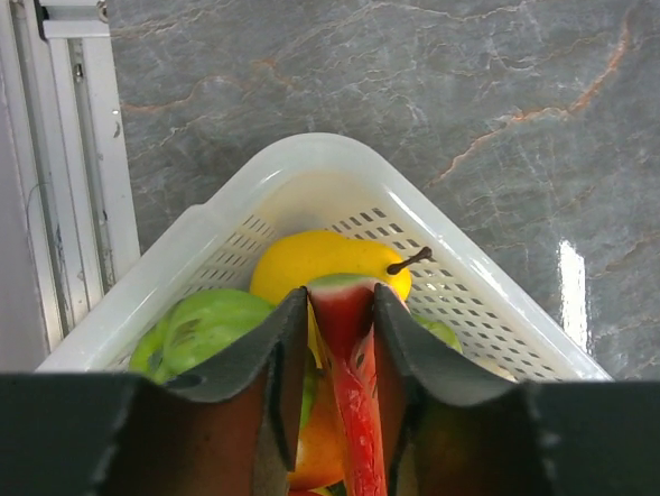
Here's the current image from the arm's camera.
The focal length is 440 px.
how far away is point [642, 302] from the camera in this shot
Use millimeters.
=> about 325 mm
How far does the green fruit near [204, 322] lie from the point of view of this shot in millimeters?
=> about 160 mm
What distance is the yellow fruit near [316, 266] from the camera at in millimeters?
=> about 213 mm
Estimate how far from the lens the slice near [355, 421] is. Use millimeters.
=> about 133 mm
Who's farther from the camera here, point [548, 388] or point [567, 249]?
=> point [567, 249]
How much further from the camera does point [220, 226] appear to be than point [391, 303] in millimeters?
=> about 42 mm
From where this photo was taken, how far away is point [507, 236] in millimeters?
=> about 301 mm
